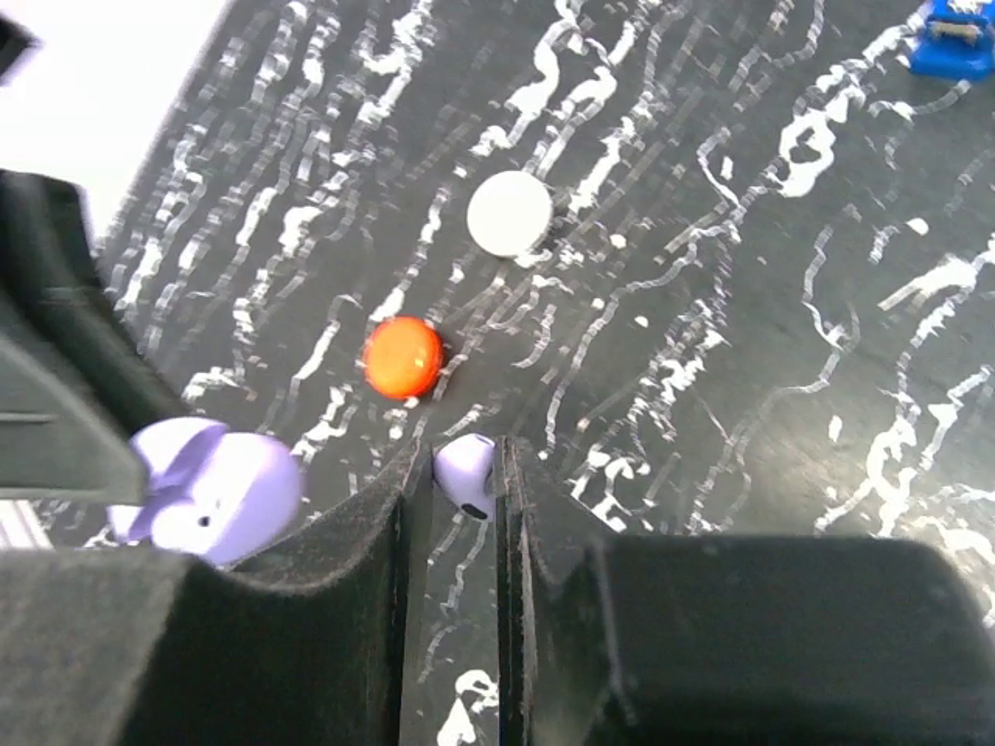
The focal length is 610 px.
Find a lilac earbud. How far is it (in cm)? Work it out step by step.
Location: (464, 462)
Opposite edges: (464, 435), (464, 510)
Span in the image = 510 - 435 = 75 px
Physical span ≈ 1.8 cm
Depth = focal length × physical span / span in the image = 610 × 1.8 / 75 = 14.6 cm
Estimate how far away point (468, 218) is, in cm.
38.5
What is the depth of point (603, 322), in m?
0.325
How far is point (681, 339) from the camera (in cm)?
30.3
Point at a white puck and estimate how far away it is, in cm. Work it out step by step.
Location: (509, 213)
Opposite edges: (491, 251), (530, 174)
Span in the image = √((530 - 491)² + (251 - 174)²) = 86 px
Physical span ≈ 4.9 cm
Depth = focal length × physical span / span in the image = 610 × 4.9 / 86 = 34.8 cm
